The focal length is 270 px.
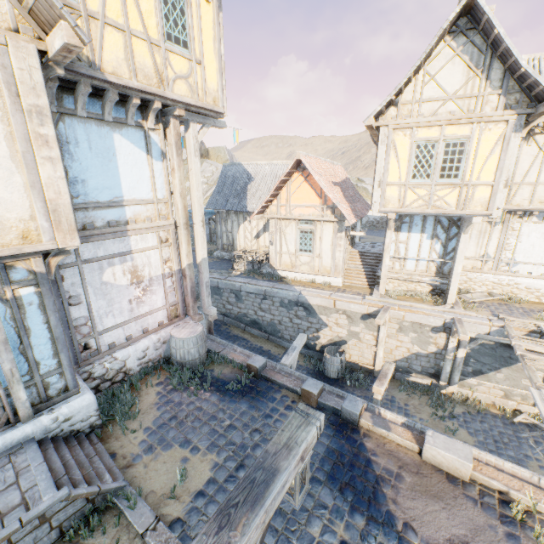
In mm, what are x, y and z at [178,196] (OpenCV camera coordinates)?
(-2588, -2092, 7562)

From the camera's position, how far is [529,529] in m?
4.17

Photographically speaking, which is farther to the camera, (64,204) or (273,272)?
(273,272)

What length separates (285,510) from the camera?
442 centimetres

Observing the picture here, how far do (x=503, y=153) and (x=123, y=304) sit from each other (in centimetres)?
1214

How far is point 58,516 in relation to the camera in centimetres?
399

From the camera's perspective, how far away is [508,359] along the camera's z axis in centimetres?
1018

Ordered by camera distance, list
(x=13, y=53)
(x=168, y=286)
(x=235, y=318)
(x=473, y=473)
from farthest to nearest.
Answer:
1. (x=235, y=318)
2. (x=168, y=286)
3. (x=473, y=473)
4. (x=13, y=53)

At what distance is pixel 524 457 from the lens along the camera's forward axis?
341 inches

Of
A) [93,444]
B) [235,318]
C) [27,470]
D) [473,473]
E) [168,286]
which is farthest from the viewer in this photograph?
[235,318]

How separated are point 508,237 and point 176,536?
15409 mm

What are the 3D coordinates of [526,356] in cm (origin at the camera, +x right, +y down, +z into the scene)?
(753, 250, 805)

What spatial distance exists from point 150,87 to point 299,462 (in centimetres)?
733

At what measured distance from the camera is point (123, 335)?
281 inches

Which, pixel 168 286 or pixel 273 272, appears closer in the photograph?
pixel 168 286

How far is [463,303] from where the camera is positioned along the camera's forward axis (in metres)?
12.0

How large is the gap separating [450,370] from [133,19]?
14.5 metres

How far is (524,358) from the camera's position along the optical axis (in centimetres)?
792

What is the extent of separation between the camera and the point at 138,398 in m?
6.75

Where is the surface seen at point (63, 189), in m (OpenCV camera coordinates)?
(-3.52, -1.38, 4.59)

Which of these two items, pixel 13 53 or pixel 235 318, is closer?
pixel 13 53

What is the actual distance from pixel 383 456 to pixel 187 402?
445cm

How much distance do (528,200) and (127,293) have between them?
15069 mm
